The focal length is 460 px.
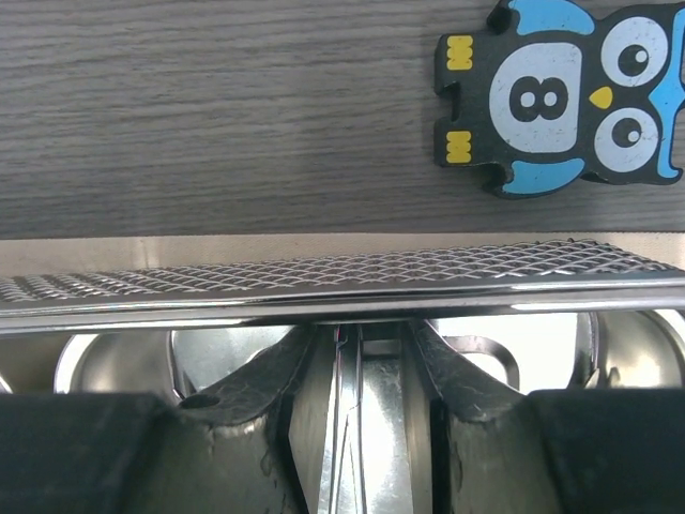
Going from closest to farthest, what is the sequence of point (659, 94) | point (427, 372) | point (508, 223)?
point (427, 372)
point (659, 94)
point (508, 223)

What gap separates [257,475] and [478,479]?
0.026 meters

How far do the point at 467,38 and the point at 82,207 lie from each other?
0.437ft

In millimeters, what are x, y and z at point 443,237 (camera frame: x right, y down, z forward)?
(33, -6, 150)

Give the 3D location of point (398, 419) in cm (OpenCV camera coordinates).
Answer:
(2.0, 5.8, 16.3)

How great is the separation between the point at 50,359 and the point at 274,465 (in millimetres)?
87

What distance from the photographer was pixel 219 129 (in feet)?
0.494

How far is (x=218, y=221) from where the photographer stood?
0.157m

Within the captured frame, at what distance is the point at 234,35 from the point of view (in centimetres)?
14.4

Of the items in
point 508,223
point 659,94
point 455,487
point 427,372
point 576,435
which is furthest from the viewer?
point 508,223

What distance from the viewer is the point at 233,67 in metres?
0.146

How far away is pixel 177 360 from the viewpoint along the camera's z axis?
16.0 centimetres

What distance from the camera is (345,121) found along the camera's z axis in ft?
0.480

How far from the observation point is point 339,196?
0.497 feet

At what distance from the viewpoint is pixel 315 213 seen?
153mm

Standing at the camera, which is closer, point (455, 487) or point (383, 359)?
point (455, 487)

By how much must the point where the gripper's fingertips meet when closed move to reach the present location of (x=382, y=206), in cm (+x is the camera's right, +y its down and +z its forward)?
(0.6, -3.6, 0.2)

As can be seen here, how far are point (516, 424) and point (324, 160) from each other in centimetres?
12.1

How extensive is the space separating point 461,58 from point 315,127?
1.94 inches

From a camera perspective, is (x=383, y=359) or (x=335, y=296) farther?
(x=383, y=359)

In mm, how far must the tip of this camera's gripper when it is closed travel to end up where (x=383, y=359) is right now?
20

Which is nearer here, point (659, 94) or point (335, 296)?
point (335, 296)

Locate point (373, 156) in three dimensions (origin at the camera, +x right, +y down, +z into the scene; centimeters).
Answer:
(1.0, -3.2, 14.8)

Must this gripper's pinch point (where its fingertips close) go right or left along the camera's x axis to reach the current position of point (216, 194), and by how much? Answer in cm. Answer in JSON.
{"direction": "left", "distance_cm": 4.8}

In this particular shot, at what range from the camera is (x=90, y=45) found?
14.9cm

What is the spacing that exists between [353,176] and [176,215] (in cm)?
6.1
